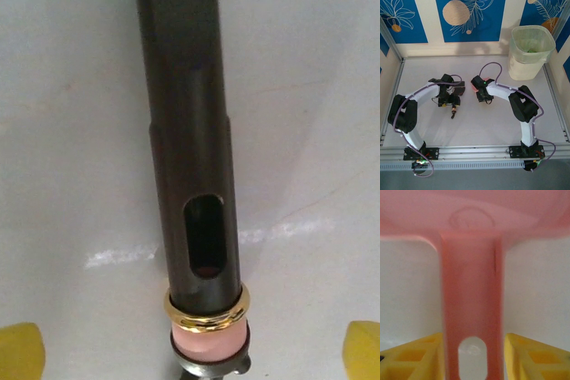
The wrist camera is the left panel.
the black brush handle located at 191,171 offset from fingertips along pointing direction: 2.0 centimeters
